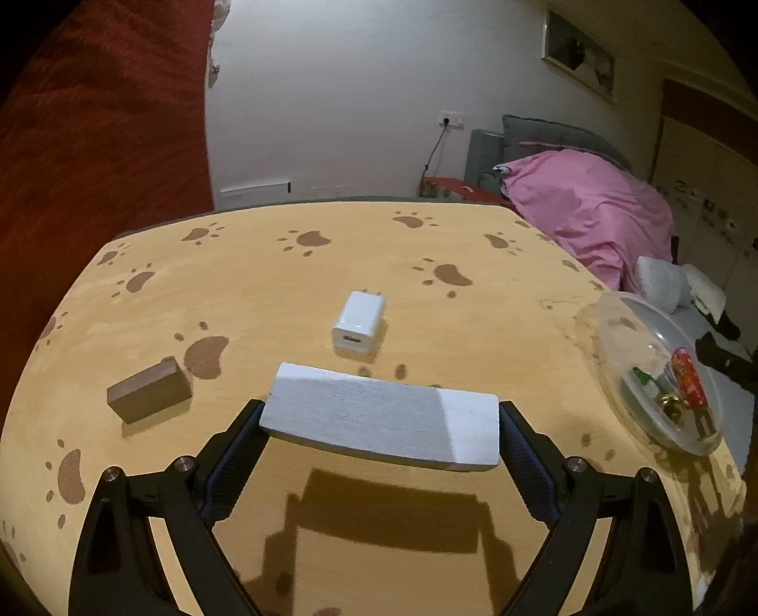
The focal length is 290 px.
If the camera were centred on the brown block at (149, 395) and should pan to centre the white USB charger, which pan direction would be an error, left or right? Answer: left
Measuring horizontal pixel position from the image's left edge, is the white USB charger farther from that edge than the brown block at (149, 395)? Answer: yes
